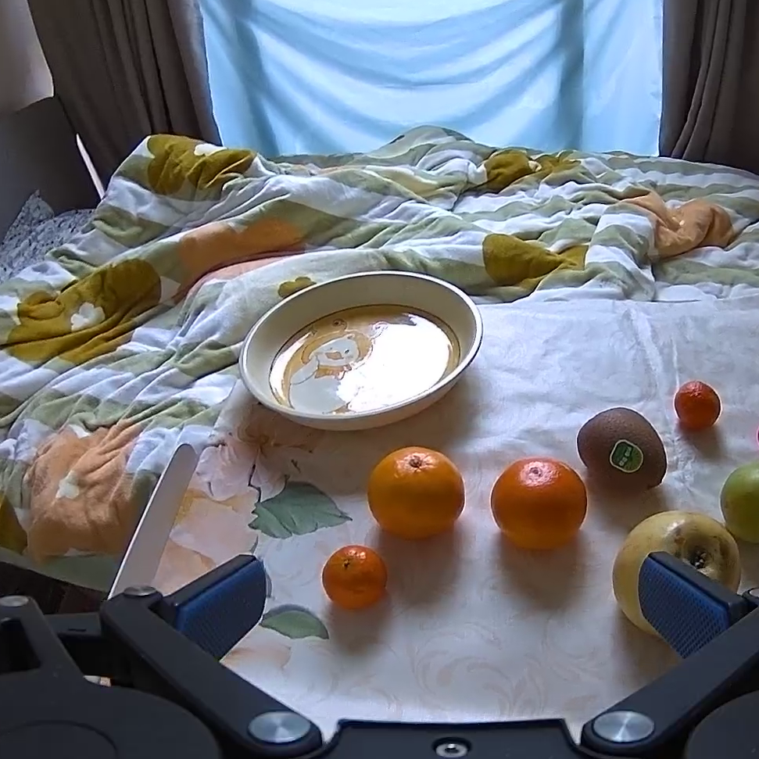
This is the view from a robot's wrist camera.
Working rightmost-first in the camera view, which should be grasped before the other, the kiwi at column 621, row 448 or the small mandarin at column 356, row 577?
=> The kiwi
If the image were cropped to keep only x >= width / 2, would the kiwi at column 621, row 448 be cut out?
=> No
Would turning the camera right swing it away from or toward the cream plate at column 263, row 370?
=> Away from
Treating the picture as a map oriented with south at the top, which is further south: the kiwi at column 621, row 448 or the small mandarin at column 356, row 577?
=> The kiwi
